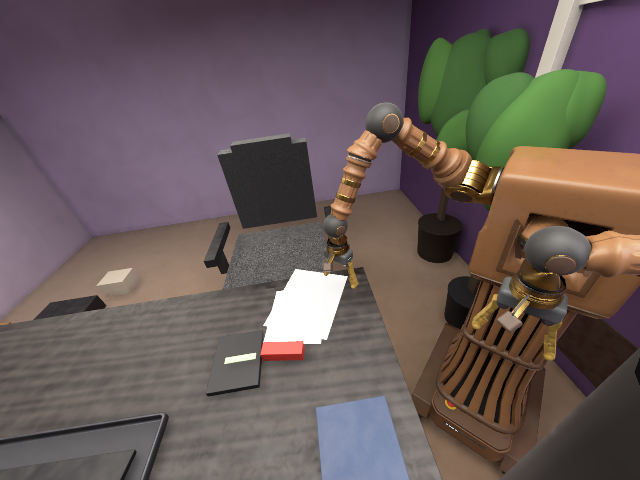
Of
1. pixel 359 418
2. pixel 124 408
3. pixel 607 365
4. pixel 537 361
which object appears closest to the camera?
pixel 359 418

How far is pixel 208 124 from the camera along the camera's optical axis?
2.621 meters

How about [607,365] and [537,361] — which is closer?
[537,361]

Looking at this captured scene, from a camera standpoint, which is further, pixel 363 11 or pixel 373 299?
pixel 363 11

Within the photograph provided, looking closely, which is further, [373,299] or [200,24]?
[200,24]

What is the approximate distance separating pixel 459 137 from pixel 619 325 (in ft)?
3.622

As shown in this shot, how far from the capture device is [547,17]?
3.713 ft

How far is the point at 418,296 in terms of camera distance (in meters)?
1.842

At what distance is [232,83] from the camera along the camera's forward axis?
2444 millimetres

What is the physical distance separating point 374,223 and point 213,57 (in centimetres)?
217.1

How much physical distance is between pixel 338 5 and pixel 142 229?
3202mm

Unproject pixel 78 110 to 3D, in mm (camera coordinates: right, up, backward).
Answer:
(-2305, 1236, -2435)

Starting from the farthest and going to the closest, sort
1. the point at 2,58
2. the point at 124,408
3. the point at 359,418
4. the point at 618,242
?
the point at 2,58 > the point at 124,408 > the point at 359,418 > the point at 618,242

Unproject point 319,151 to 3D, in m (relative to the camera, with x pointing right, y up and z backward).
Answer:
(-0.006, 1.004, -2.895)

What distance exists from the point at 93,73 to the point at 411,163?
3.144m

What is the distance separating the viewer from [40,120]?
244.8 centimetres

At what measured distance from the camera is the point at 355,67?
2.477 meters

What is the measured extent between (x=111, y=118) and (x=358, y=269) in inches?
116.48

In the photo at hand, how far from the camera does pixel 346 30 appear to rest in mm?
2310

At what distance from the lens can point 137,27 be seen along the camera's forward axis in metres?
2.151

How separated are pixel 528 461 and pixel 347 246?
0.774 metres

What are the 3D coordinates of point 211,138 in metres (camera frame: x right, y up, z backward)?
(-1.147, 1.073, -2.699)

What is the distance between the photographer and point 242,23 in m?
2.207
